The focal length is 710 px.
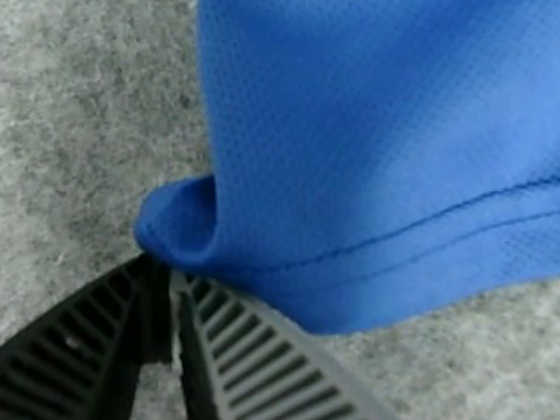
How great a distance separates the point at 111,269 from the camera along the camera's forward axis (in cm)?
12.1

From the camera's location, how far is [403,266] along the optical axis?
0.410 feet

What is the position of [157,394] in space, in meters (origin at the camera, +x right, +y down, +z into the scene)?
(-0.022, 0.034, 0.131)

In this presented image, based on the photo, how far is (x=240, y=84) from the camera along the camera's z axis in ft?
0.388

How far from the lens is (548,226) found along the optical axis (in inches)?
5.16

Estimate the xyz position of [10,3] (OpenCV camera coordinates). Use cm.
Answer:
(-5.2, -4.0, 13.0)

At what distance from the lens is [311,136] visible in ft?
0.395

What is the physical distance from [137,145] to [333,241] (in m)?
0.042

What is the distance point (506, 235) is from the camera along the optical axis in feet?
0.426

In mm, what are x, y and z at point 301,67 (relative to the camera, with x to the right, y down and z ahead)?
(4, -24, 120)

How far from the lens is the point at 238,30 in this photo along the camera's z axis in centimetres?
11.8

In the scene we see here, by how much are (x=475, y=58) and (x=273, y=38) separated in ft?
0.112

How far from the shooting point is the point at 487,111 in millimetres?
125

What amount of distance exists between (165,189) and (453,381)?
0.064m

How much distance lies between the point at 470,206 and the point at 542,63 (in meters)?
0.027

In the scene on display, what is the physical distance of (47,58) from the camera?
131 millimetres

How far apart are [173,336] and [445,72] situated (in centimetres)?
6.5

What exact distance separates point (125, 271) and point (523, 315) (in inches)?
2.91
